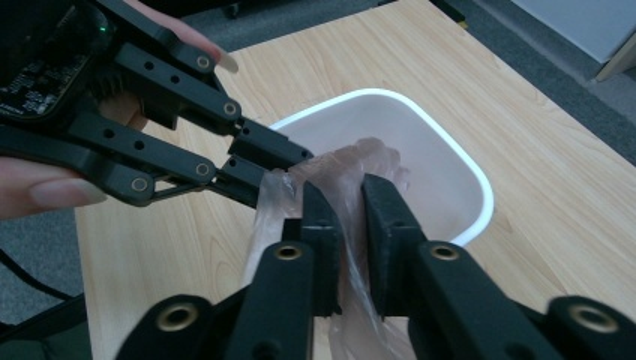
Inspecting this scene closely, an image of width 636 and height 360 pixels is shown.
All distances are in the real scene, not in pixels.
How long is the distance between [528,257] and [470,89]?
239mm

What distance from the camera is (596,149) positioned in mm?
395

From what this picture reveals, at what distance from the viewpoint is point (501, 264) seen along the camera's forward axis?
0.323m

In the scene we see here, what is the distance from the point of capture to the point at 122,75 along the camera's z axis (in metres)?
0.132

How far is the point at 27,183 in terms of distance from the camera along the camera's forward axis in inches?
4.07

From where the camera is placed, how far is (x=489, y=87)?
0.453 metres

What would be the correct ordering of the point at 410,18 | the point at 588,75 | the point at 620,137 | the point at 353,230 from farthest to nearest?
1. the point at 588,75
2. the point at 620,137
3. the point at 410,18
4. the point at 353,230

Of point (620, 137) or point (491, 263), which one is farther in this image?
point (620, 137)

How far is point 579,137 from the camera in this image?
0.406 m

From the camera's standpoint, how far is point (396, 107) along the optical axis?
0.759 ft

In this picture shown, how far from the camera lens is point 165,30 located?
0.440 feet

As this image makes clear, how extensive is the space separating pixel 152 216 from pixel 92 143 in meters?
0.265

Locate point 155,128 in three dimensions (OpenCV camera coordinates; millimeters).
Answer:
(-209, -67, 419)

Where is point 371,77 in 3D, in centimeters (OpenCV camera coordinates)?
(7.7, -14.6, 46.5)

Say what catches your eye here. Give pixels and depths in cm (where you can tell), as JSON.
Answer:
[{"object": "tub", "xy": [450, 186], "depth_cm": 21.7}, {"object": "bag", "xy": [353, 170]}]

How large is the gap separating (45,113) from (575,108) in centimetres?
154.4

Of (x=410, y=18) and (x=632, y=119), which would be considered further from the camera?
(x=632, y=119)

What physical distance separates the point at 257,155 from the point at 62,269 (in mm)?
1109
